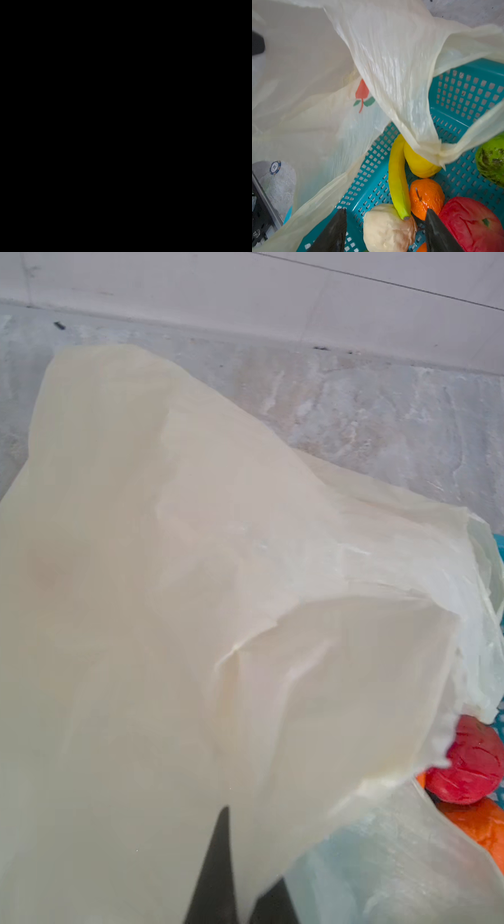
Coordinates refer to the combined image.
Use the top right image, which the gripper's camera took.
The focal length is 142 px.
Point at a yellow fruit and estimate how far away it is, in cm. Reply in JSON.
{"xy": [420, 166], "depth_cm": 21.7}
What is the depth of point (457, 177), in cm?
24.0
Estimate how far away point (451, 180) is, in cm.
24.3
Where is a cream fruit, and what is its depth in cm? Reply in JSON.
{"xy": [388, 228], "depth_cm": 19.2}
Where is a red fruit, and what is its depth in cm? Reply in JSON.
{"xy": [473, 223], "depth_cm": 16.0}
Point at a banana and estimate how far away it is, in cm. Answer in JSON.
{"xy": [397, 175], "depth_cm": 22.6}
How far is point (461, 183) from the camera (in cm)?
23.5
